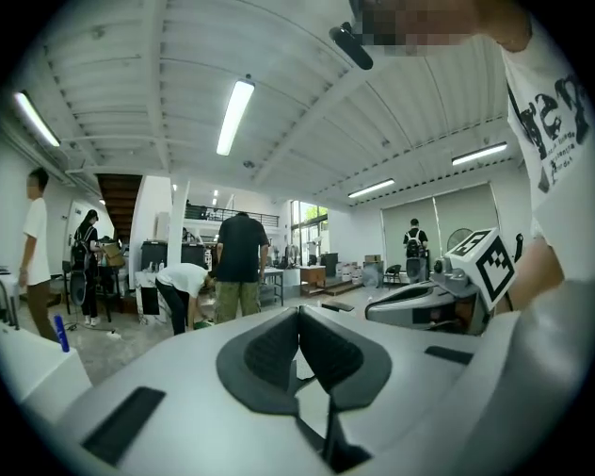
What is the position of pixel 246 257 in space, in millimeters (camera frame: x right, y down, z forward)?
(-512, 198, 1373)

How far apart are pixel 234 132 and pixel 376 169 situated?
9.791ft

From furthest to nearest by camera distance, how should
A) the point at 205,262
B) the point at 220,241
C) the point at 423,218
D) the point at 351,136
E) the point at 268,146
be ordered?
the point at 423,218
the point at 205,262
the point at 268,146
the point at 351,136
the point at 220,241

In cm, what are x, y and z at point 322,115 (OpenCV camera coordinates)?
(31.9, -157.4, 148.5)

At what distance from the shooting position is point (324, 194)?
166.30 inches

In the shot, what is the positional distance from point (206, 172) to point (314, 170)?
8.097 feet

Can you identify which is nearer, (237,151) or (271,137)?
(271,137)

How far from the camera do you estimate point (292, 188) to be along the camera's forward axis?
4084 millimetres

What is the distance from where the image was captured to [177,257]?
227.0cm

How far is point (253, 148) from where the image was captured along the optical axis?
7.636ft

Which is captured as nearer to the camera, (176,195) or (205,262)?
(176,195)

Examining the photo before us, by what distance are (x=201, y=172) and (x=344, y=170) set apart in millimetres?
3245

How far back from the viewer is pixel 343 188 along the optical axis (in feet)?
12.435

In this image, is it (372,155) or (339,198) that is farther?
(339,198)

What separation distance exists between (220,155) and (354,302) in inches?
172.45

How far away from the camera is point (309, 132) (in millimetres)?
2012

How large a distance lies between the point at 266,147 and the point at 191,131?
1.330m

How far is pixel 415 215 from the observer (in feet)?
12.447

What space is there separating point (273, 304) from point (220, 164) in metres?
3.331

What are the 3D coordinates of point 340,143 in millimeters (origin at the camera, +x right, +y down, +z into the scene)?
(773, -1705, 2249)

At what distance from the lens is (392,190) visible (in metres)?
4.022

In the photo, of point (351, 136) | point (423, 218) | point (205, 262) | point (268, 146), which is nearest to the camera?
point (351, 136)

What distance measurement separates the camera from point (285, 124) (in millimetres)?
1850
